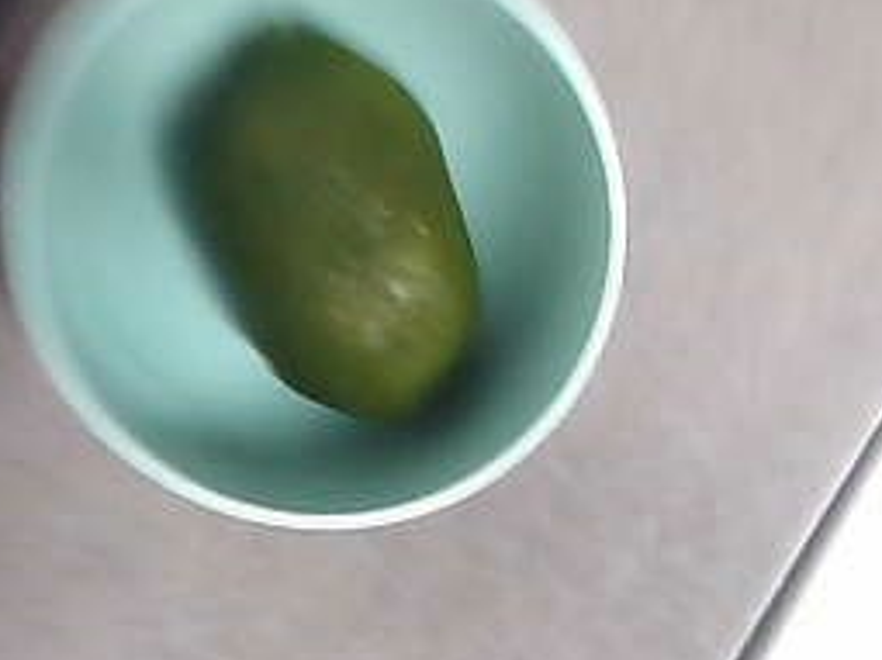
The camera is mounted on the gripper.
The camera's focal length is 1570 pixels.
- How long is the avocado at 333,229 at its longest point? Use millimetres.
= 86
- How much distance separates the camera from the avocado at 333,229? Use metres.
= 0.314
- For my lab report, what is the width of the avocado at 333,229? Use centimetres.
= 5.2
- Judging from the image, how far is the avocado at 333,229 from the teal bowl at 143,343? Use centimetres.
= 5.5
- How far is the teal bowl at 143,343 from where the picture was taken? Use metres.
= 0.341
